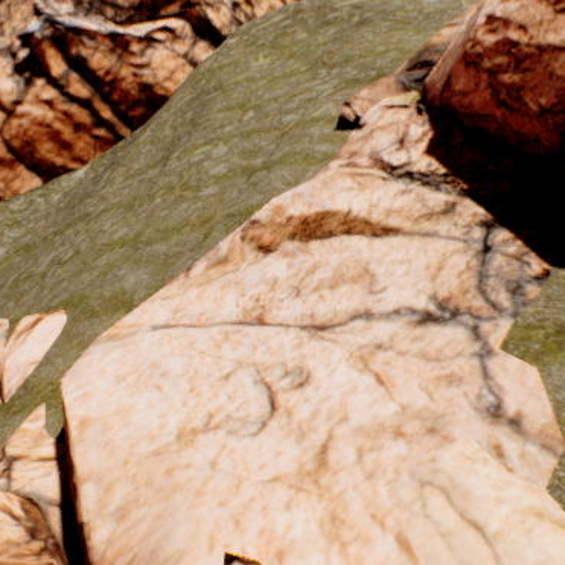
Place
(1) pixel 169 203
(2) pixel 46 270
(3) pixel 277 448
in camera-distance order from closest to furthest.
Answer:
(3) pixel 277 448, (1) pixel 169 203, (2) pixel 46 270

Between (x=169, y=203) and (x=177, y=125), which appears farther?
(x=177, y=125)

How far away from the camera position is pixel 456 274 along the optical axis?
9081 mm

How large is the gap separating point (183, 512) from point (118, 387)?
2.67m

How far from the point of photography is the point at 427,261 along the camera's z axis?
9335 mm

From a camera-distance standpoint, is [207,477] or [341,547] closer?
[341,547]

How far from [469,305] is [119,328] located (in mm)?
6653

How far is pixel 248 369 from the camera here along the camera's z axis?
8.04 m

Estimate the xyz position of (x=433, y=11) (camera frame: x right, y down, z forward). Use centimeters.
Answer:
(732, -1337, 2419)

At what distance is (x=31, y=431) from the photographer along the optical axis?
30.6 ft

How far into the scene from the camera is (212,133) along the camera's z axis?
20735mm

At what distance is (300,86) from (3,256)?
1904 cm

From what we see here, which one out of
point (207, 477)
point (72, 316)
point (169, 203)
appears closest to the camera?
point (207, 477)

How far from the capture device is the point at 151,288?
12357 millimetres

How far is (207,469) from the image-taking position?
6.51 meters

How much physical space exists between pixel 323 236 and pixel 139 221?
9.34m

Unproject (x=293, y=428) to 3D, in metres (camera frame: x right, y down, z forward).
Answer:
(0.12, 2.09, 7.12)

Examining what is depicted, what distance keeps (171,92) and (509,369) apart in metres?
30.4

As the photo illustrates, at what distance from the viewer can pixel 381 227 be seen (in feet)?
32.3

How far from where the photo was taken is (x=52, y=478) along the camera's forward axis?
812 cm

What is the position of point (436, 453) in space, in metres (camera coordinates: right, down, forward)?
(1.97, 2.21, 6.61)

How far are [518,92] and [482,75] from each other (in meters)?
0.87

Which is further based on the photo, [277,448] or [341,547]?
[277,448]
